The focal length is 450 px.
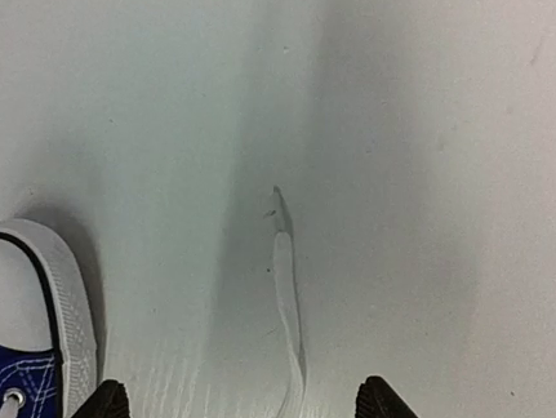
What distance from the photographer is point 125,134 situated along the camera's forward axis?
210 millimetres

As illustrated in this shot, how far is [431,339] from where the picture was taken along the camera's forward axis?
0.175m

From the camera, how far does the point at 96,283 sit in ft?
0.661

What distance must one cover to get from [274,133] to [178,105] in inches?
1.97

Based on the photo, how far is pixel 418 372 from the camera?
0.570 ft

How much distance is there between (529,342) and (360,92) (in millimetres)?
135

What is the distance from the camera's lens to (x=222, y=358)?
0.615 feet

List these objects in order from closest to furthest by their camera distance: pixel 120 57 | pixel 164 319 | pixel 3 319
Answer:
pixel 3 319 < pixel 164 319 < pixel 120 57

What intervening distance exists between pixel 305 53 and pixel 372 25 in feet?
0.118

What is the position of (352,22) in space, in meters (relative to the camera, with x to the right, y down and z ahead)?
(0.037, -0.089, 0.199)

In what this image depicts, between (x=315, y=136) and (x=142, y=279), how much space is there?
0.336 ft

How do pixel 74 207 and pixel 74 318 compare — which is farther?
pixel 74 207

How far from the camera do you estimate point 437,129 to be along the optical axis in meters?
0.186

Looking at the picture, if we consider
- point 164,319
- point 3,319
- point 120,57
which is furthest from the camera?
point 120,57

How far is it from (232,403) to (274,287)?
5.6cm

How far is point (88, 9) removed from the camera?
227 mm

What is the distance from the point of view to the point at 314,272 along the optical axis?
0.187 meters

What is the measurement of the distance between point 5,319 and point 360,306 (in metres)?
0.151

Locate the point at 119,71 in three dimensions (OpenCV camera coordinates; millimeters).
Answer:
(-83, -72, 216)

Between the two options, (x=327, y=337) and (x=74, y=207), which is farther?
(x=74, y=207)

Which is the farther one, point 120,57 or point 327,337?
point 120,57

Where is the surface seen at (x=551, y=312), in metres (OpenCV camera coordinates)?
(0.120, 0.047, 0.167)

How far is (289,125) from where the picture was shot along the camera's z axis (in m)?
0.197
